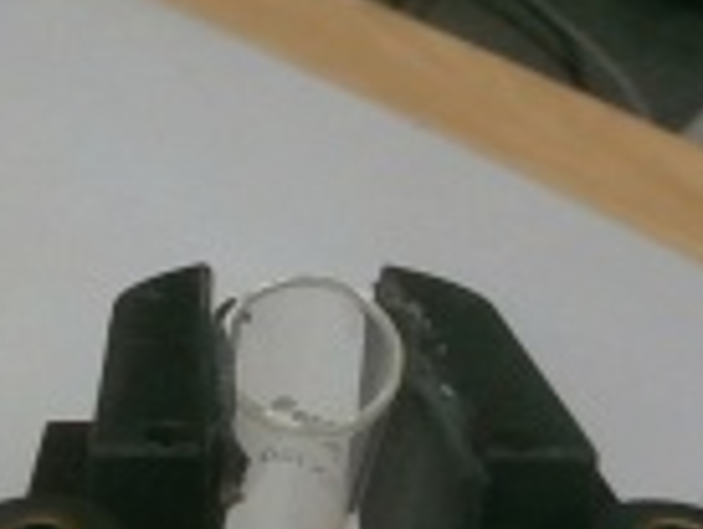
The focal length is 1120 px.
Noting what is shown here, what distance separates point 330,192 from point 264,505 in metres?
0.31

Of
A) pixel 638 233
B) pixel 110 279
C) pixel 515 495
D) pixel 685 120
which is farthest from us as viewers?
pixel 685 120

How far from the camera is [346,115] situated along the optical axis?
0.43 metres

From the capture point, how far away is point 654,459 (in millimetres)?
329

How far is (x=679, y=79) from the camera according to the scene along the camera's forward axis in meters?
1.70

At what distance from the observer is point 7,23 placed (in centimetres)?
44.5

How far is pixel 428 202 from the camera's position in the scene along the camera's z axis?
1.310 ft

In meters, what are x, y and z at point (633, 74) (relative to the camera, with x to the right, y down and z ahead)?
(0.398, -0.272, 1.695)

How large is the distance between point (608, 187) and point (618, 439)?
0.15 m

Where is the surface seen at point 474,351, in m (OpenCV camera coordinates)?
(0.009, 0.007, 0.089)

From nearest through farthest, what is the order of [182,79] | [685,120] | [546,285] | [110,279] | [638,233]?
[110,279] → [546,285] → [638,233] → [182,79] → [685,120]

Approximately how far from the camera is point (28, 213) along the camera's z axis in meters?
0.36

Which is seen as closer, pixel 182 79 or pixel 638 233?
pixel 638 233

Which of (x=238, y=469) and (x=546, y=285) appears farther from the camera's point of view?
(x=546, y=285)

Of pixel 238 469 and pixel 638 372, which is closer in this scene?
pixel 238 469

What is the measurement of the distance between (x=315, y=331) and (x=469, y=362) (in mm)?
15

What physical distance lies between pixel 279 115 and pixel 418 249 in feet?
0.27

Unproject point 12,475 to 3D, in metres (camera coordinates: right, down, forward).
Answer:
(-0.090, 0.056, 0.287)

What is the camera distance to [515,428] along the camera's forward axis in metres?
0.08

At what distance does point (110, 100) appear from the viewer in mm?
416

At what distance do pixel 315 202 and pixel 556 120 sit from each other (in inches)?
5.51

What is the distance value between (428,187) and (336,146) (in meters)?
0.04

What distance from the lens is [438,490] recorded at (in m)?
0.08
